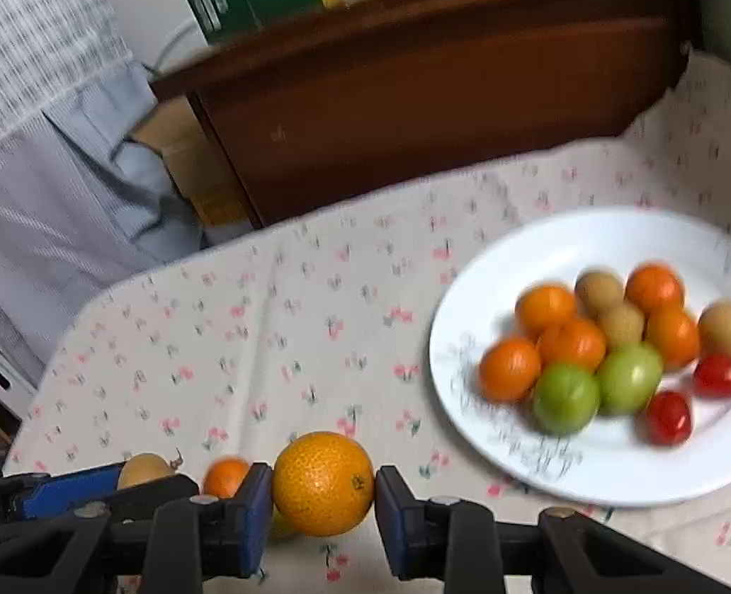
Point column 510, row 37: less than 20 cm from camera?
No
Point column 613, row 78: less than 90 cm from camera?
Yes
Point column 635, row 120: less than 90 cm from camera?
Yes
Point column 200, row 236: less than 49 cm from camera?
No
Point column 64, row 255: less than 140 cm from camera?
Yes
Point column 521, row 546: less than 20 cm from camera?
Yes
